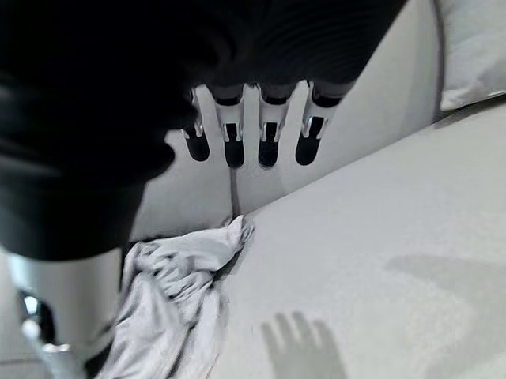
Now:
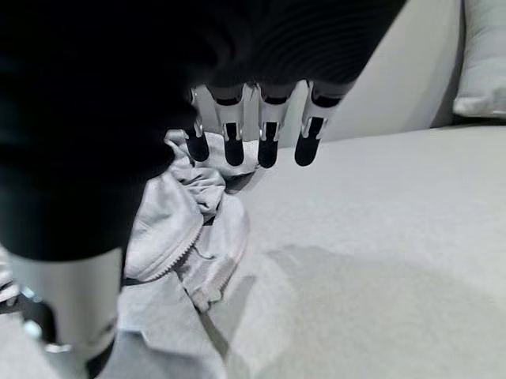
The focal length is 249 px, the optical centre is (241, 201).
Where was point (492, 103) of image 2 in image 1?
[483, 88]
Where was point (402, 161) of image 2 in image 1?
[370, 207]
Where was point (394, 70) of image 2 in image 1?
[363, 89]
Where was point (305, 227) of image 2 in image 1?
[268, 319]
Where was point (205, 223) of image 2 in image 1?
[192, 329]
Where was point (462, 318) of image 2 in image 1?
out of view
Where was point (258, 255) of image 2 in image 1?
[227, 359]
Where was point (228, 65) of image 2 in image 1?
on the gripper
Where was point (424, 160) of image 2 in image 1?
[392, 203]
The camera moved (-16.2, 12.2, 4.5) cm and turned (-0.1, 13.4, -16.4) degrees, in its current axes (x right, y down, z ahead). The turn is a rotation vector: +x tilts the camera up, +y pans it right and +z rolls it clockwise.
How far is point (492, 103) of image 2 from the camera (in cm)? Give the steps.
Match in image 1: (483, 88)
Lens distortion: small
Without the rotation = (483, 88) rotated by (0.1, -13.4, 16.4) degrees = (407, 160)
Shift in x = 407 - 492 = -85 px
Pixels from centre = 407 - 241 = 166 px
Depth = (focal length * move right - pixels from centre * move ahead) / shift = (249 * (-16.2) - 166 * 4.5) / (-85) = (-4033.8 - 747) / (-85) = -4780.8 / (-85) = 56.2 cm
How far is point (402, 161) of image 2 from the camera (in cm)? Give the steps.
Match in image 1: (370, 207)
Lens distortion: small
Without the rotation = (370, 207) rotated by (0.1, -13.4, 16.4) degrees = (298, 231)
Shift in x = 298 - 402 = -104 px
Pixels from centre = 298 - 241 = 57 px
Depth = (focal length * move right - pixels from centre * move ahead) / shift = (249 * (-16.2) - 57 * 4.5) / (-104) = (-4033.8 - 256.5) / (-104) = -4290.3 / (-104) = 41.3 cm
